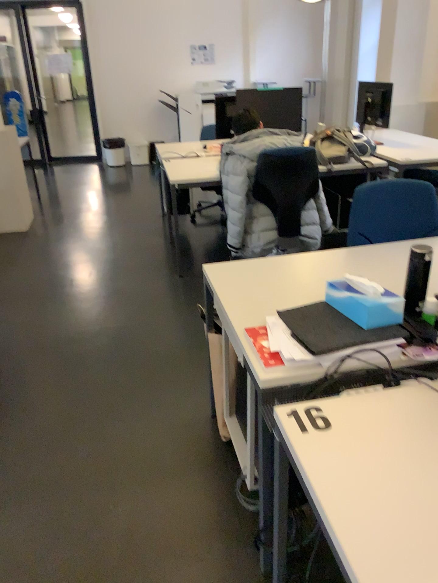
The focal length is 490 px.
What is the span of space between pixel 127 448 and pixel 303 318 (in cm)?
106

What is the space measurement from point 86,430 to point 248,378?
103 cm

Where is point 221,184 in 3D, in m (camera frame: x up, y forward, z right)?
(0.67, 3.25, 0.02)

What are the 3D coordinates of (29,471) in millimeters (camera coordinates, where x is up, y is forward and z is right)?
(-738, 1921, -745)

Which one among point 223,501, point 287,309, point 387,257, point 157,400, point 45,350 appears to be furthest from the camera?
point 45,350

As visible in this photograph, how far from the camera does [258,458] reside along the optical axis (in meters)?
1.46

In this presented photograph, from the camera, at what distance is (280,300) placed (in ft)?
5.18

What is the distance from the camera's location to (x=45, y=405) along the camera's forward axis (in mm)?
2305

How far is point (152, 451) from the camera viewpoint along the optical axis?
2004 millimetres

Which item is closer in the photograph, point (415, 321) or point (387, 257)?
point (415, 321)

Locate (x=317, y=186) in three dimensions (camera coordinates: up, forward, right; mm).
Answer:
(644, 3174, 647)

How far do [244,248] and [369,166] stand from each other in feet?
4.21

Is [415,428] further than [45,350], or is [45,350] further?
[45,350]

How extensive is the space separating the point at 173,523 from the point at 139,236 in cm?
312

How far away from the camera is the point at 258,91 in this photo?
12.9 ft

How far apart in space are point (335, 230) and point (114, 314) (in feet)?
5.68

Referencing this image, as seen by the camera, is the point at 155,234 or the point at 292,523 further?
the point at 155,234

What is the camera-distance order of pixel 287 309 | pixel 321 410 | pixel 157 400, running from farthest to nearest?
1. pixel 157 400
2. pixel 287 309
3. pixel 321 410

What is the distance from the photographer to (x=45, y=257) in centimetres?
415

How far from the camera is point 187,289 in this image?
11.2 feet

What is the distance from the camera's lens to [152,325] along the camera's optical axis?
2.98 metres

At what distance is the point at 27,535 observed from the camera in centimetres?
166

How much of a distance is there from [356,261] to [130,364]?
1357 millimetres
